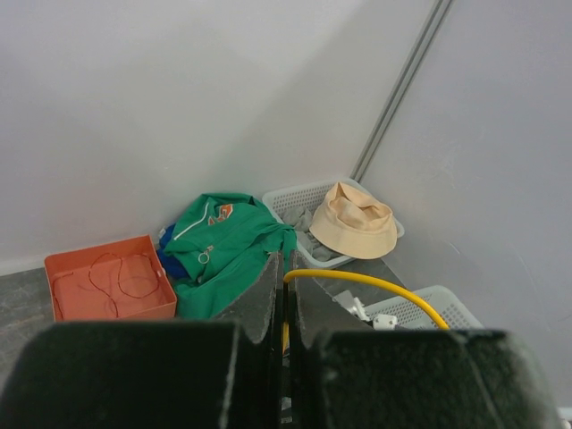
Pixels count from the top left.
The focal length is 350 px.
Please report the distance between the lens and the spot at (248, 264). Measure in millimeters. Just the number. 743
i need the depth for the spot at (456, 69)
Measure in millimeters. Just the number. 802
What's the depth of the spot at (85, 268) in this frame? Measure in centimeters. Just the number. 72.7
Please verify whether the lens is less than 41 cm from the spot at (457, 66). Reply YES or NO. NO.
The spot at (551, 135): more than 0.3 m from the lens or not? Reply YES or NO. YES.
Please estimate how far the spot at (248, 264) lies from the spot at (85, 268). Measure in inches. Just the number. 13.4
